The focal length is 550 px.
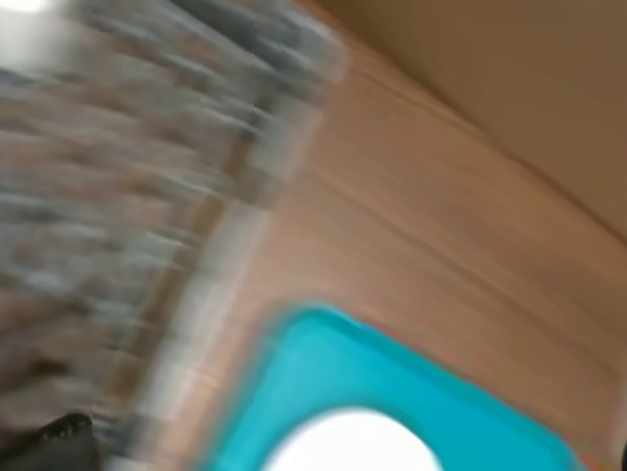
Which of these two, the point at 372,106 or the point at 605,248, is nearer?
the point at 372,106

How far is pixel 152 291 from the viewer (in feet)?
1.509

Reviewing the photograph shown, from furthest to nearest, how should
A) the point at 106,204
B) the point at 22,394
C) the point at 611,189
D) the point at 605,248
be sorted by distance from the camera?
the point at 605,248 > the point at 611,189 > the point at 106,204 > the point at 22,394

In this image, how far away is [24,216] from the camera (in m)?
0.435

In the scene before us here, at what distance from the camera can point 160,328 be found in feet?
1.506

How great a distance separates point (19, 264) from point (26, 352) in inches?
2.58

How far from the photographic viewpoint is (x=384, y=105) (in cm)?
59.0

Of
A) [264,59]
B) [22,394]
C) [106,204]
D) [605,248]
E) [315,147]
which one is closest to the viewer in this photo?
[22,394]

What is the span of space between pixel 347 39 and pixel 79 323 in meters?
0.381

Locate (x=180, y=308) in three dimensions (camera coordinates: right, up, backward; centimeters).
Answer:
(-11.0, -6.1, -46.8)

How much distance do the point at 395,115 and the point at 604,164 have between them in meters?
0.237

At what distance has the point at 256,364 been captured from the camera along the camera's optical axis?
498mm

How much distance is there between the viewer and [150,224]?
0.468m

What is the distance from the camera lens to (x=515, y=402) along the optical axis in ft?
1.960

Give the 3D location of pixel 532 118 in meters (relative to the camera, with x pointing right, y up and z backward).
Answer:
(0.237, 0.126, -0.575)

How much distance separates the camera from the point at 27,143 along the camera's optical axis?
1.458 feet

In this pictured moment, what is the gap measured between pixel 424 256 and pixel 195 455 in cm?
29.6

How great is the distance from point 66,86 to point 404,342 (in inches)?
15.10

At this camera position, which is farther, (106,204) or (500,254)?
(500,254)

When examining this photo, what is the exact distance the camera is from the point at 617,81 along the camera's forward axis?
0.469 meters

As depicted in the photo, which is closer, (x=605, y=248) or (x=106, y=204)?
(x=106, y=204)

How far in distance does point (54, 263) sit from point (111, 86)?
15.3 centimetres

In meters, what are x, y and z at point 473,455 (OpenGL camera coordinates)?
(0.171, -0.235, -0.564)
